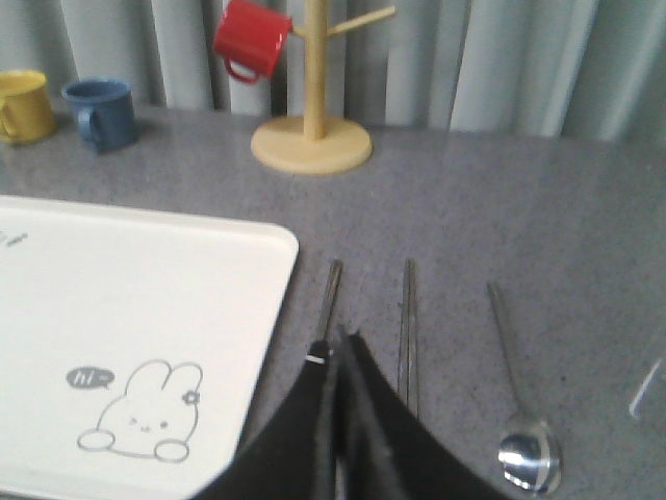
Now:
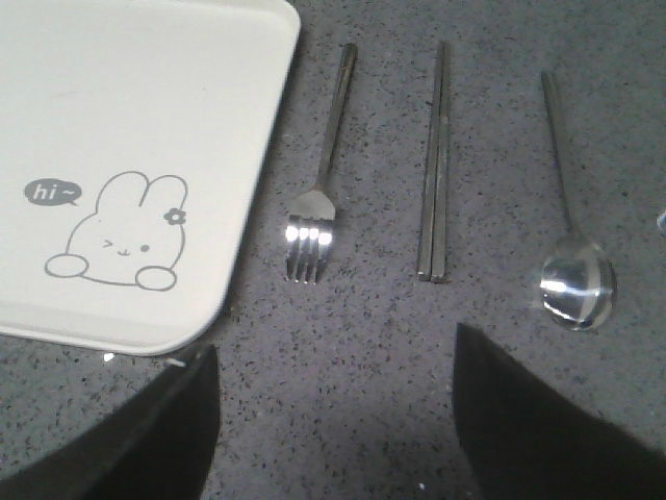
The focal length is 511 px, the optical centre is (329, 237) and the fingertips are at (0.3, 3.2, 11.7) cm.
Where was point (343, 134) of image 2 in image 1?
[331, 328]
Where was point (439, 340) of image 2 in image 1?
out of view
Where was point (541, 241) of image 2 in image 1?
[498, 418]
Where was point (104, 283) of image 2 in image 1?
[127, 455]
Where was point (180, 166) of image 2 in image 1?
[197, 355]
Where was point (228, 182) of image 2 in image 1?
[236, 368]
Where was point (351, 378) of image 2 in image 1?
out of view
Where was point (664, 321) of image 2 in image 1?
[606, 487]
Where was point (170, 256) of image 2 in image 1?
[184, 432]
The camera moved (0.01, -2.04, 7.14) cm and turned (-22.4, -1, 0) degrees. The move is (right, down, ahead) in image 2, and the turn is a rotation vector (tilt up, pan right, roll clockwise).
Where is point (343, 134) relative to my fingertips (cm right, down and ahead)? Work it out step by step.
Match in image 1: (331, 328)
Lens distortion: small
Corrected for the turn = (331, 328) rotated by (22.4, 1, 0) degrees = (340, 126)
Parallax in y = 126 - 134 = -8 px, too small to triangulate
Estimated depth ≈ 31.7 cm
Right of the camera = (x - centre x) × depth / focal length = (343 - 329) × 31.7 / 511 = 0.9 cm
Down from the camera = (y - centre y) × depth / focal length = (134 - 237) × 31.7 / 511 = -6.4 cm
From the fingertips = (right, down, depth) - fingertips = (0.9, -6.4, 31.7) - (0.3, 3.2, 11.7) = (0.6, -9.6, 20.0) cm
Between the fingers? no
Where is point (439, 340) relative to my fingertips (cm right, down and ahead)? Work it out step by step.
Match in image 1: out of view, so can't triangulate
Estimated depth ≈ 24.8 cm
Right of the camera = (x - centre x) × depth / focal length = (439 - 329) × 24.8 / 511 = 5.3 cm
Down from the camera = (y - centre y) × depth / focal length = (340 - 237) × 24.8 / 511 = 5.0 cm
From the fingertips = (right, down, depth) - fingertips = (5.3, 5.0, 24.8) - (0.3, 3.2, 11.7) = (5.0, 1.8, 13.1) cm
Between the fingers? no
